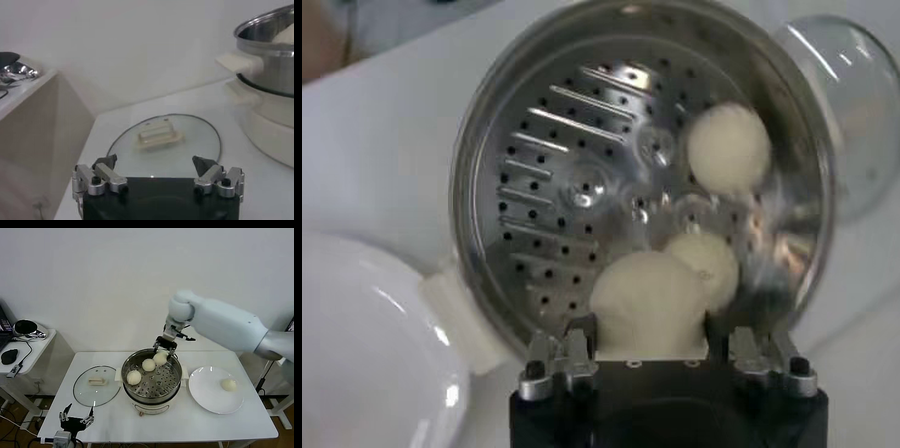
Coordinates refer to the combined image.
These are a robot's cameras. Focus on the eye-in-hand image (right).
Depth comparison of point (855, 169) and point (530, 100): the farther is point (855, 169).
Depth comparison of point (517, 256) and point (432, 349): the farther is point (432, 349).
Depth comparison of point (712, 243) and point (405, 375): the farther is point (405, 375).
